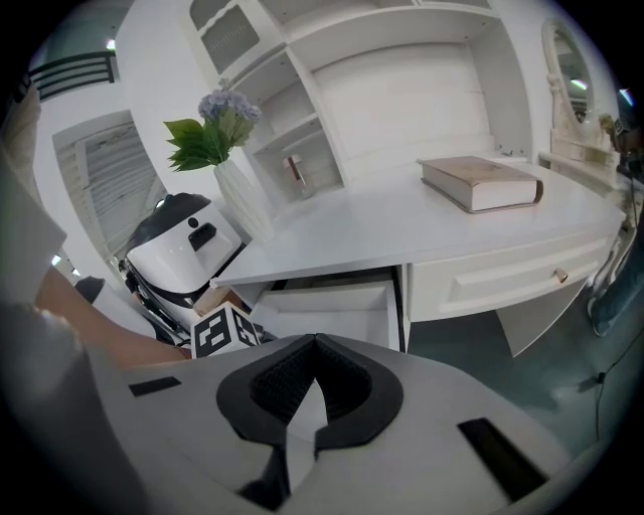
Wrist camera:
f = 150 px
The drawer at <331, 308> is how far from the camera, in centimeters? A rough figure will do. Just the number.
37

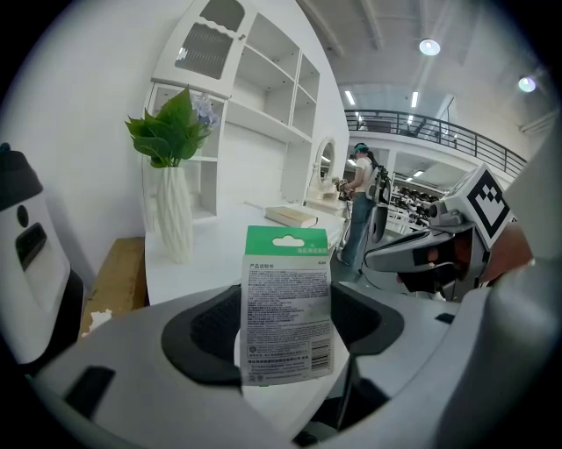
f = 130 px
The small packet at <287, 307> is how far from the camera, in centimeters? A rough figure will do. Just the number.
8

